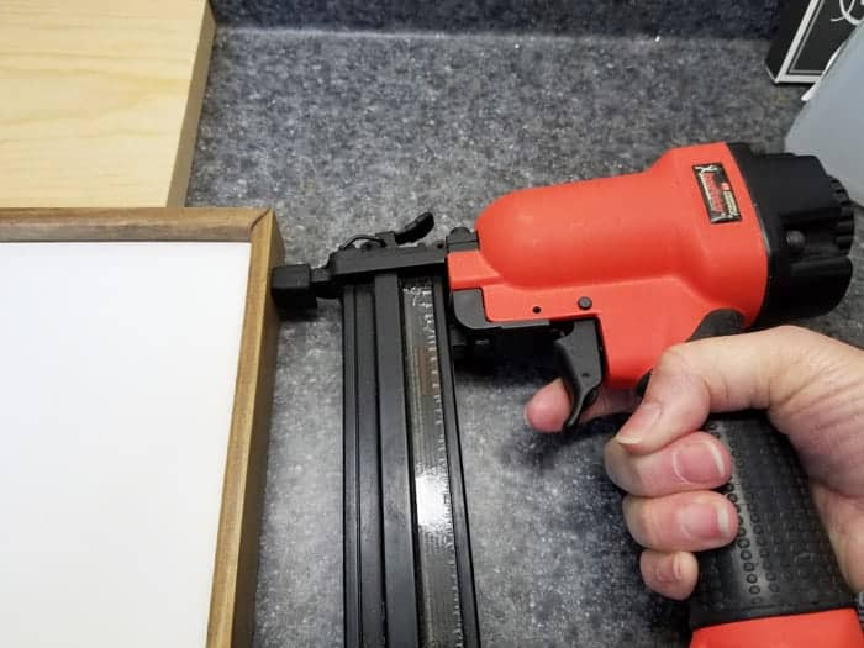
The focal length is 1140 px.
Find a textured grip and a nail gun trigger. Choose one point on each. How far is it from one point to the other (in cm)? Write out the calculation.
Textured grip: at (767, 535), depth: about 35.9 cm
Nail gun trigger: at (580, 367), depth: about 39.6 cm
Difference across the image: about 7.4 cm
Depth difference = 39.6 - 35.9 = 3.7 cm
Distance = sqrt(difference across the image^2 + depth difference^2) = sqrt(7.4^2 + 3.7^2) = 8.3 cm
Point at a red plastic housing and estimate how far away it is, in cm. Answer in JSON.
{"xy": [620, 257], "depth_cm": 39.6}
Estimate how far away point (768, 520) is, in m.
0.36
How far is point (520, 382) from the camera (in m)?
0.45
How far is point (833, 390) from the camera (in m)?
0.37
